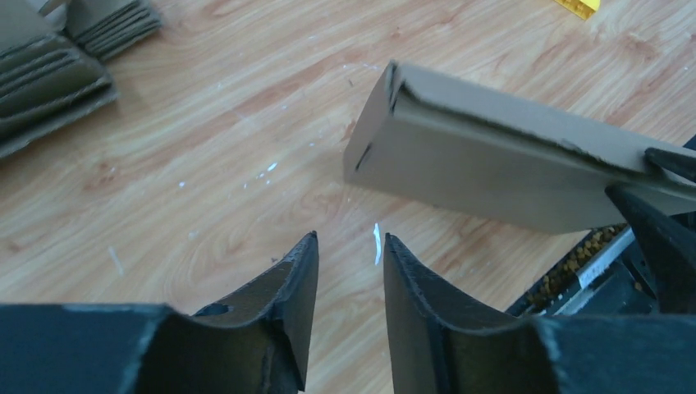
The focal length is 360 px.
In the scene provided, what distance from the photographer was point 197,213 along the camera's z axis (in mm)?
272

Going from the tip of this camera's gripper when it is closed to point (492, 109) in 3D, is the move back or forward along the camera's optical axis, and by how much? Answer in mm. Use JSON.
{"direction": "forward", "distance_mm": 24}

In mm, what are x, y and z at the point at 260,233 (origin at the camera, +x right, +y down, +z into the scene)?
(-73, 26, 277)

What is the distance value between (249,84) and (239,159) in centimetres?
6.8

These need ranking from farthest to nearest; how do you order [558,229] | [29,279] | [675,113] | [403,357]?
[675,113] > [558,229] > [29,279] > [403,357]

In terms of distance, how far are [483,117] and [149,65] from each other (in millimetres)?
269

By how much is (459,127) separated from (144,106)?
247 mm

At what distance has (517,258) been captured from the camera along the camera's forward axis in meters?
0.314

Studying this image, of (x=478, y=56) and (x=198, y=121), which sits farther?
(x=478, y=56)

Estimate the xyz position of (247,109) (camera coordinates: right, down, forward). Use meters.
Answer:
(-0.090, -0.076, 0.297)

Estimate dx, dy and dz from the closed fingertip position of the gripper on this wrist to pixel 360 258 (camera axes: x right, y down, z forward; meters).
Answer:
(0.007, 0.029, 0.138)

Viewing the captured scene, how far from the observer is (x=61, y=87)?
0.226 m

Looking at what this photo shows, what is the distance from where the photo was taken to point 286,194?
0.288 m

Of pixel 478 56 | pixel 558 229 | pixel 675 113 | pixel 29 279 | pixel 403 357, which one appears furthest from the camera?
pixel 675 113

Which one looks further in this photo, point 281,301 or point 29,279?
point 29,279

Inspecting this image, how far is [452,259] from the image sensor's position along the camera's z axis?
302 mm

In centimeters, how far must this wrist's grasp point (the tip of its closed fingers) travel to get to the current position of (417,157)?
9.1

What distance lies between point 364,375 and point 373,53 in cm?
27.8

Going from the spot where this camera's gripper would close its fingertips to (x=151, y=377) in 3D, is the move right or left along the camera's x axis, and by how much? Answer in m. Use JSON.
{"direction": "left", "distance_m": 0.018}

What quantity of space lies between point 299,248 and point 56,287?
0.738 ft

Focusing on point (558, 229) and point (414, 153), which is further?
point (558, 229)

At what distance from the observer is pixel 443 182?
253 mm

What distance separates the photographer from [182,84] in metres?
0.291

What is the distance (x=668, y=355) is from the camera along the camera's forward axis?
3.2 centimetres

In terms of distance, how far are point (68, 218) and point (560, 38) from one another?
0.486 m

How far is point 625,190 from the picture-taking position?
191 mm

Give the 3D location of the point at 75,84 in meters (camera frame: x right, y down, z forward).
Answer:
(-0.184, -0.076, 0.231)
